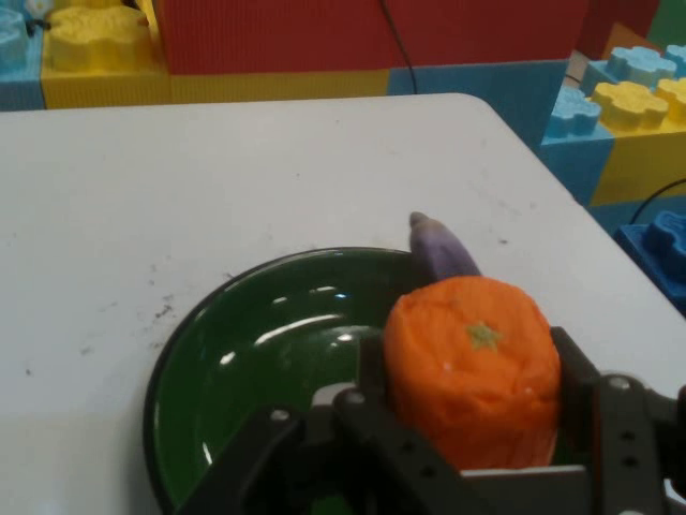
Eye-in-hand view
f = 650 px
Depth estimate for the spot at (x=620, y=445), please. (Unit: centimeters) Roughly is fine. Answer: Looks like 11 cm.
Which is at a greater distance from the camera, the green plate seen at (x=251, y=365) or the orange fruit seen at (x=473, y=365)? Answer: That's the green plate.
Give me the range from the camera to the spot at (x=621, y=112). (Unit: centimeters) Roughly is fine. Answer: I'd estimate 117 cm.
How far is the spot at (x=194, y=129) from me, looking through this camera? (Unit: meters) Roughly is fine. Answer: It's about 0.56 m away.
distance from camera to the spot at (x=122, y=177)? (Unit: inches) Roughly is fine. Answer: 20 in from the camera.
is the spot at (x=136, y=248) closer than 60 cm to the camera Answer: yes
